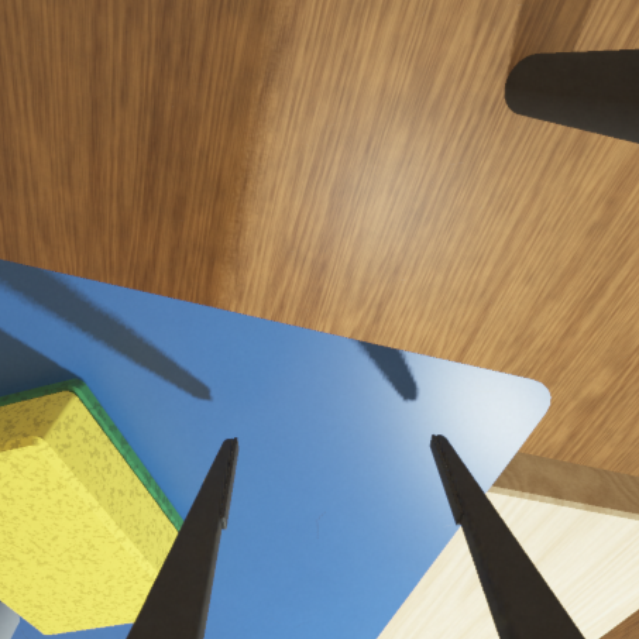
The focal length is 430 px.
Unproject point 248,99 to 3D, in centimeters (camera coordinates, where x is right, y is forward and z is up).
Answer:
(-12.1, 73.5, 37.1)

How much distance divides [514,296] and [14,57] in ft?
3.335

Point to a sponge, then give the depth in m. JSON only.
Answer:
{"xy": [43, 505], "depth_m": 0.140}

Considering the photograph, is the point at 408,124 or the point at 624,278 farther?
the point at 624,278

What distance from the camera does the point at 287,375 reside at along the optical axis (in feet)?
0.504

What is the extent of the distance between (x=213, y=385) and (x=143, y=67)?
2.448ft

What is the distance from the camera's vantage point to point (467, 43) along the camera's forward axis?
706 mm

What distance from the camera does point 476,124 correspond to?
76.6cm

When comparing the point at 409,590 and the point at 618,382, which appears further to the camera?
the point at 618,382

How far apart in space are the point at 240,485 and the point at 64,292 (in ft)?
0.346

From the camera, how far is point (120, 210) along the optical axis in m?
0.822

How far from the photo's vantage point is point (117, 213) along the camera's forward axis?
0.825 m

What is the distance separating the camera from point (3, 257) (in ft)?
2.830

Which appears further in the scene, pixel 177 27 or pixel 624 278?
pixel 624 278

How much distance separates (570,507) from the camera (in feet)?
0.641

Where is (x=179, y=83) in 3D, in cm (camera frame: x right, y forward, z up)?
(-23.4, 72.0, 39.1)

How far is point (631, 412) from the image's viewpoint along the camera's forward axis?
1117mm

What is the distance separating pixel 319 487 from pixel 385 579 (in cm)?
8.1
